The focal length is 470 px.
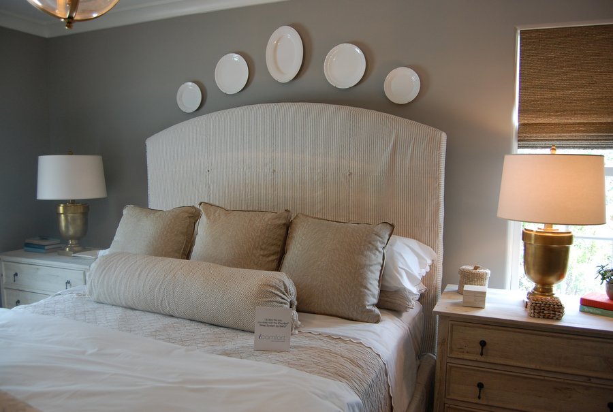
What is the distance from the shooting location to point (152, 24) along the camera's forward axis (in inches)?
126

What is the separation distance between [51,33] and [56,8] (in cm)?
272

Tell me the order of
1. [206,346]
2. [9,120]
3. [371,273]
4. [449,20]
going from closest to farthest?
[206,346]
[371,273]
[449,20]
[9,120]

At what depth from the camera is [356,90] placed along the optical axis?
2.60 metres

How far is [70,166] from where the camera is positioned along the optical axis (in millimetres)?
3078

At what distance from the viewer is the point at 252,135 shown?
270 cm

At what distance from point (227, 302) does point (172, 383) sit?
50 cm

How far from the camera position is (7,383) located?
4.42 feet

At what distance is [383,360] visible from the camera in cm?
168

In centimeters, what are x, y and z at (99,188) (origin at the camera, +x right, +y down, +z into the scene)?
(-140, -11, 320)

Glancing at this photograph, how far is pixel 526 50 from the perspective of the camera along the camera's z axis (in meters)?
2.27

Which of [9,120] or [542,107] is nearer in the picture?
[542,107]

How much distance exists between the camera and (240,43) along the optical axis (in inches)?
114

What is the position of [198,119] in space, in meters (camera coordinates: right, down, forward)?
(-0.65, -0.52, 2.87)

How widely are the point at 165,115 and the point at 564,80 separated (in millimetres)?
2369

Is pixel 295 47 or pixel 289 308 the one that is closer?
pixel 289 308

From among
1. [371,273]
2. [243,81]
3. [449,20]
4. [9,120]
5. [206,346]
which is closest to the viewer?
[206,346]

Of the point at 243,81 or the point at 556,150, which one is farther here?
the point at 243,81

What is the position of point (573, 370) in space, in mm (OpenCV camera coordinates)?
(1000, 617, 1774)

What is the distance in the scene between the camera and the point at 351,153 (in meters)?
2.44

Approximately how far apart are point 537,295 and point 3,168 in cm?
348

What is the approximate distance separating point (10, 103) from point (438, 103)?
117 inches

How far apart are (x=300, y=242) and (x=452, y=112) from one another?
1.04m
